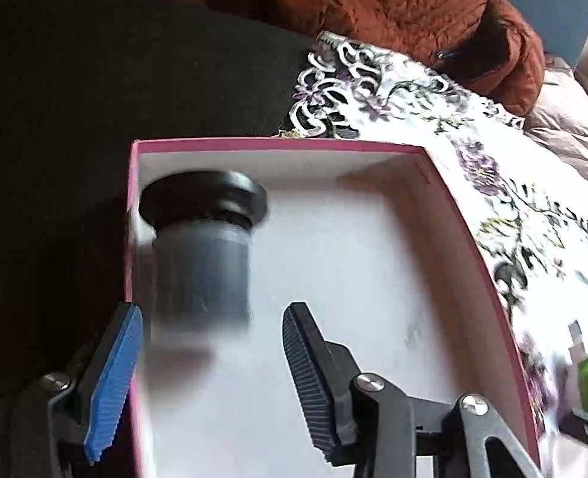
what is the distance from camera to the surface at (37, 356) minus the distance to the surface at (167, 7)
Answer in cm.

-18.2 cm

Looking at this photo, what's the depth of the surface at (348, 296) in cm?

19.6 cm

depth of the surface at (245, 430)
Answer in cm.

14.6 cm

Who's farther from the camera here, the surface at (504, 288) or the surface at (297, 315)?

the surface at (504, 288)

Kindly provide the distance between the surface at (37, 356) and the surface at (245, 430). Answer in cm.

10.0 cm

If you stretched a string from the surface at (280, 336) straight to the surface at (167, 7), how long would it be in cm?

34.4 cm

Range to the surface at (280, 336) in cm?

17.4 cm

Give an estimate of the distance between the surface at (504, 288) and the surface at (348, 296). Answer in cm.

14.3 cm

